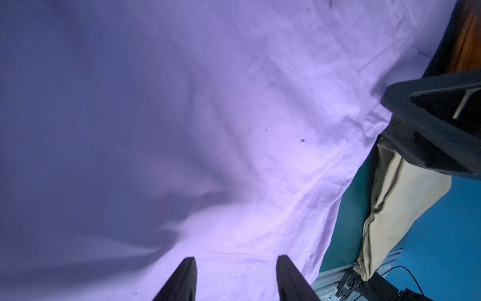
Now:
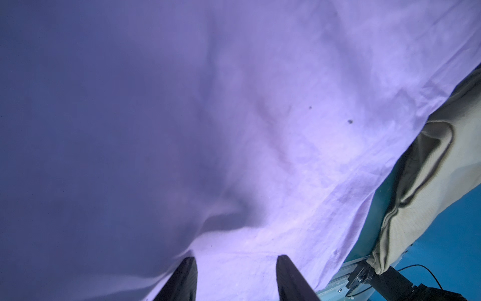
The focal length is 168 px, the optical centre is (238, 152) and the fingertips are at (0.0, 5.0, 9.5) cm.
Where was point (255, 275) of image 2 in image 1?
[236, 277]
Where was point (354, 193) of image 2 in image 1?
[321, 200]
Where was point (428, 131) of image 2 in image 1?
[385, 145]
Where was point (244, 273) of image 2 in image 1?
[226, 274]
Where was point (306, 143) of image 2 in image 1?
[269, 157]
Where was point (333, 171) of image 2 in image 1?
[298, 180]
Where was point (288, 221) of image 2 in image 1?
[263, 224]
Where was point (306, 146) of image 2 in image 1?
[269, 159]
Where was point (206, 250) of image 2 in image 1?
[190, 248]
